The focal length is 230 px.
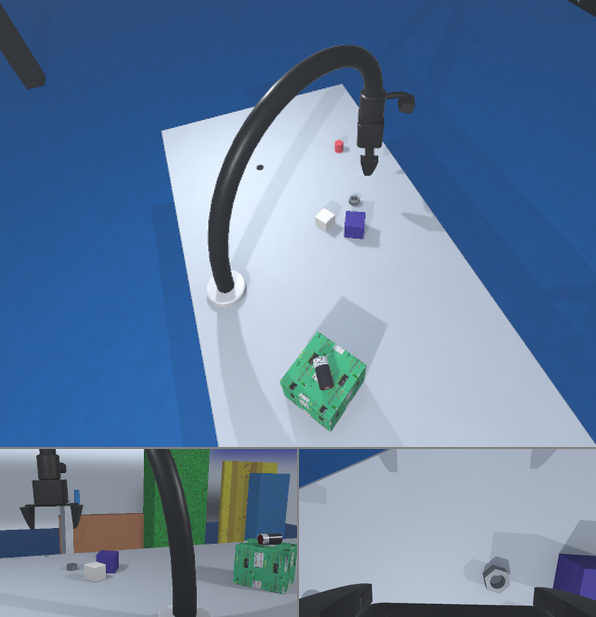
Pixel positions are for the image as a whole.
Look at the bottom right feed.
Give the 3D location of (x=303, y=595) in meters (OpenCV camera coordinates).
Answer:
(-0.161, 0.070, 0.260)

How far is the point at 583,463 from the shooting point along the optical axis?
0.793 feet

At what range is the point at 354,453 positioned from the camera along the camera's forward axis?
0.840 m

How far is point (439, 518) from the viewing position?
24.8cm

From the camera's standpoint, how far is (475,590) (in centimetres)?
26.7

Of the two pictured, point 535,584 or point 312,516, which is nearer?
point 312,516

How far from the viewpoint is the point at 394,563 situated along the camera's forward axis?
0.841 ft

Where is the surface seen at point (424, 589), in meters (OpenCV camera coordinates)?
(-0.026, 0.065, 0.264)

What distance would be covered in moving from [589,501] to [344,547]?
0.885ft

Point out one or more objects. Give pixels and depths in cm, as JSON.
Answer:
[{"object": "cube", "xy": [583, 576], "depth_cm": 21.7}, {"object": "nut", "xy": [499, 585], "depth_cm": 25.9}]

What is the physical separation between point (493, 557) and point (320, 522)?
189 millimetres

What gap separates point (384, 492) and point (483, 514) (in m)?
0.106

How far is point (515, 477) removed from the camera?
24.2 centimetres

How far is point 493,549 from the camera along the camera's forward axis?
0.257 meters

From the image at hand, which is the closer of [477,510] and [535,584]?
[477,510]

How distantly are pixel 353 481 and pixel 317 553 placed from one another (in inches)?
3.44

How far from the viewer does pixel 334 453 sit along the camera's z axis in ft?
2.748
